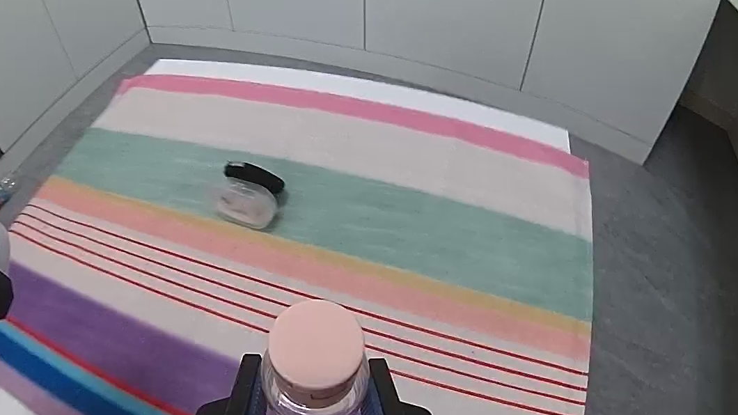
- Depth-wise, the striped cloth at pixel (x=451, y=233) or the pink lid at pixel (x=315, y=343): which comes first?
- The pink lid, it seems.
